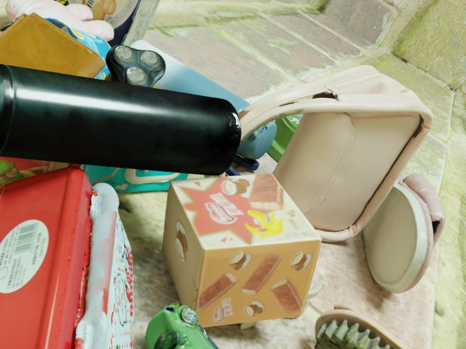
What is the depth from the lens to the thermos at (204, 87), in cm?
75.0
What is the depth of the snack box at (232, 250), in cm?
46.4
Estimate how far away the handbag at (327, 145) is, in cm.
61.7
